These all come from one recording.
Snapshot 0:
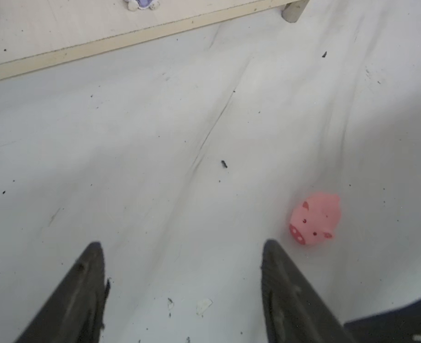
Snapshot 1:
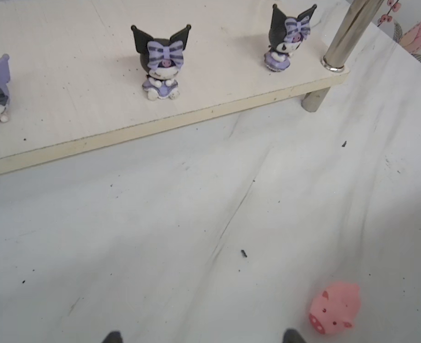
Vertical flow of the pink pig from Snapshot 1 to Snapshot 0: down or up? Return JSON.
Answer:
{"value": "up"}
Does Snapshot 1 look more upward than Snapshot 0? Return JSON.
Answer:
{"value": "yes"}
